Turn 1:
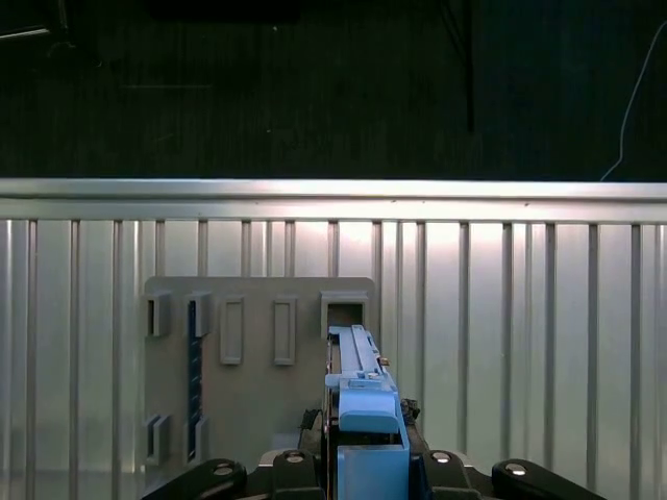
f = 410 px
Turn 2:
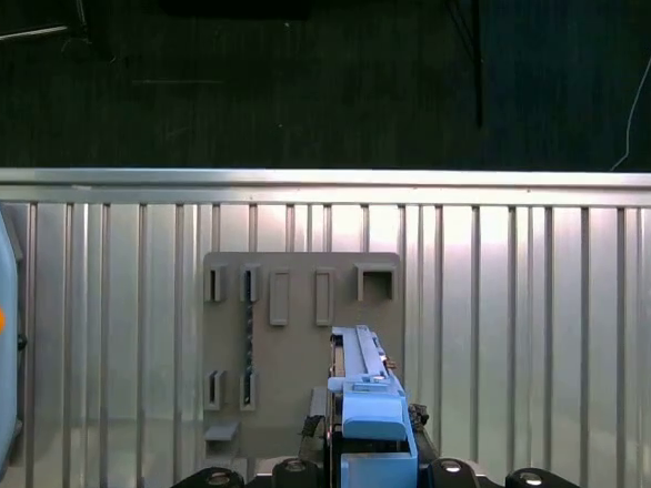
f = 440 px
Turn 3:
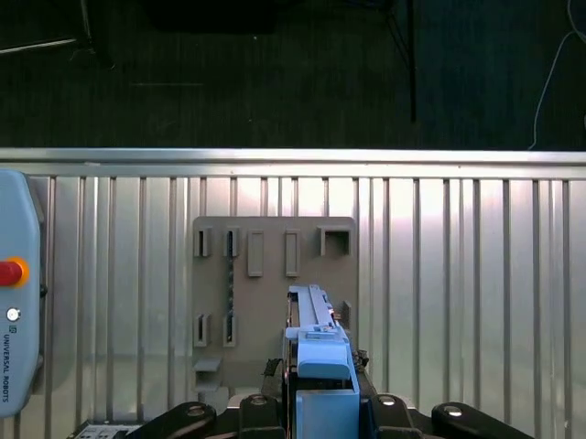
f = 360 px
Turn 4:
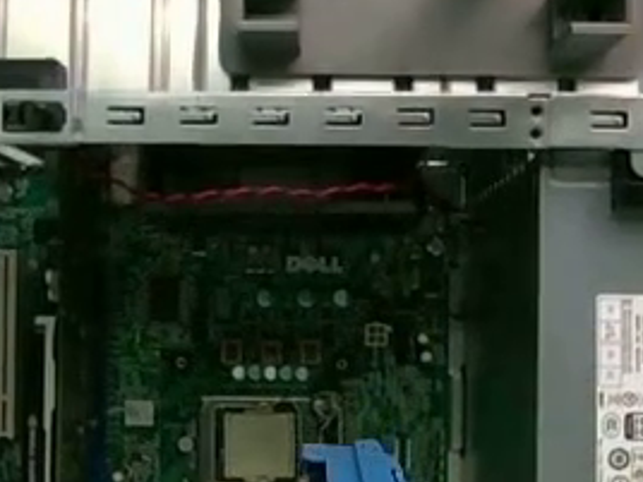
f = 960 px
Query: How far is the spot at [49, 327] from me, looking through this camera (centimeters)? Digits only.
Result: 37.4
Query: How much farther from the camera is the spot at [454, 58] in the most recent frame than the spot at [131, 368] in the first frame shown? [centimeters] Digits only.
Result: 8.8
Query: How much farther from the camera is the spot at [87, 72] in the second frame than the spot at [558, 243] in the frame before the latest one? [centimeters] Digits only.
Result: 83.2
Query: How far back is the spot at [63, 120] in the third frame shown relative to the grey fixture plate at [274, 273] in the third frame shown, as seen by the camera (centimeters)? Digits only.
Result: 82.1
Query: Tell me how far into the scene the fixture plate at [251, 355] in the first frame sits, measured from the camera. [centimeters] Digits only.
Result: 36.6
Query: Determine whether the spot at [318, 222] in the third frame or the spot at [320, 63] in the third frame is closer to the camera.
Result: spot at [318, 222] in the third frame
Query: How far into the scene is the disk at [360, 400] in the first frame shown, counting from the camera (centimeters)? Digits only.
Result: 13.2
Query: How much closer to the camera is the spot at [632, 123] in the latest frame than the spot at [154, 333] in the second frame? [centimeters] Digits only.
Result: 17.3
